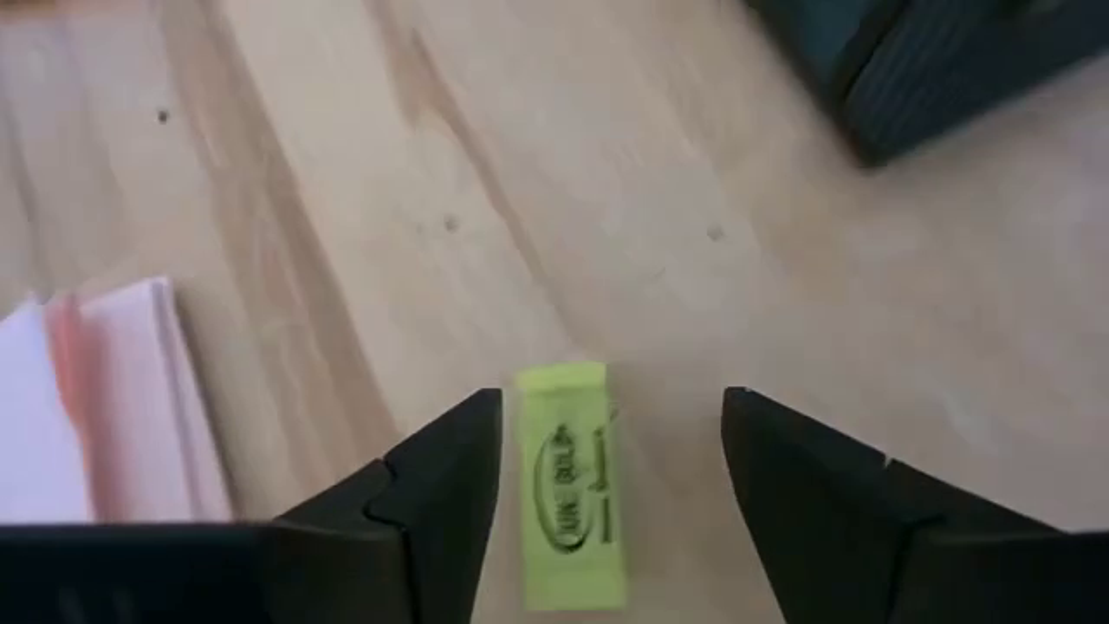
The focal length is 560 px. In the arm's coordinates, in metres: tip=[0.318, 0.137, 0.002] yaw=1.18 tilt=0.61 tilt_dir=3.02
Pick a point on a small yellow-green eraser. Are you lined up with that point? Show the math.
Small yellow-green eraser: at (567, 510)
Where the gripper would land if lowered vertically: (615, 411)
Offset right in the image ≈ -0.010 m
Offset up in the image ≈ -0.020 m
Image right, in the arm's axes = (cos(yaw), sin(yaw)) = (cos(1.18), sin(1.18)) = (0.381, 0.925)
Image up, in the arm's axes = (-sin(yaw), cos(yaw)) = (-0.925, 0.381)
Move = offset right * image right + offset up * image up = -0.010 * (0.381, 0.925) + (-0.020) * (-0.925, 0.381) = (0.015, -0.017) m
Goal = tip + move = (0.318, 0.137) + (0.015, -0.017) = (0.333, 0.120) m
Length of the move = sqrt(0.015^2 + (-0.017)^2) = 0.023 m
Lined up (within 0.02 m)? 0.023 >= 0.02, so no
